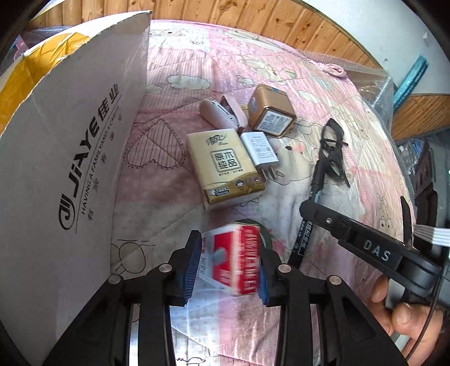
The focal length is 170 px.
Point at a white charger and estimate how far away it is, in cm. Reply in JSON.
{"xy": [260, 149], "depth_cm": 17.9}
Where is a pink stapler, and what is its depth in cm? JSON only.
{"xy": [222, 112], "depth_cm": 18.6}
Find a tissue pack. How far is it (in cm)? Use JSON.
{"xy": [225, 166], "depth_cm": 15.0}
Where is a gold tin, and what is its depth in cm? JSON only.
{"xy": [269, 112], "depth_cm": 18.3}
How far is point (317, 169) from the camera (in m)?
0.20
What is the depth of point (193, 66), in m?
0.25
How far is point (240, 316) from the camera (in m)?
0.12
